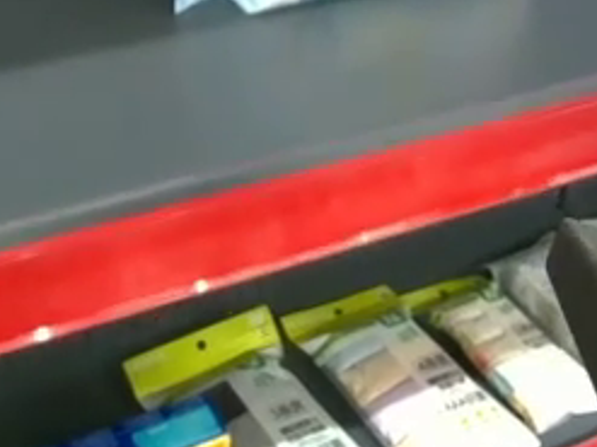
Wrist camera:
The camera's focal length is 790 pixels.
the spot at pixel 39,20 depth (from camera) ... 44.7 cm.
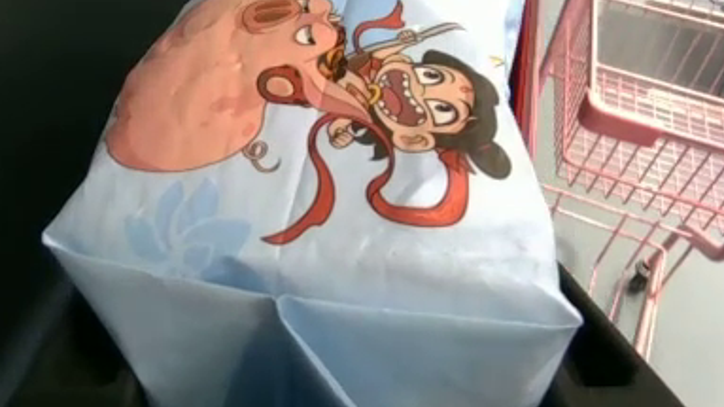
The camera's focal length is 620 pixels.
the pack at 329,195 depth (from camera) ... 9.1 cm.
